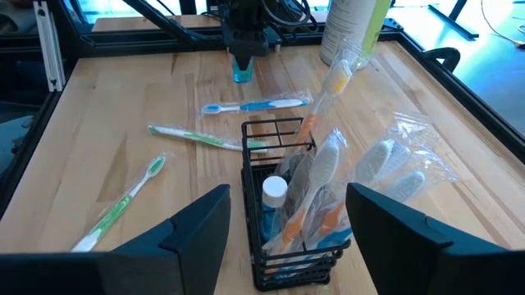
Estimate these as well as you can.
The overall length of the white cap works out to 1.1 inches.
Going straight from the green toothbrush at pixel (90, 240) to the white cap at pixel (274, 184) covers 8.7 inches.
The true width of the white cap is 0.8 inches.
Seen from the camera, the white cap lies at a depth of 9.6 inches.
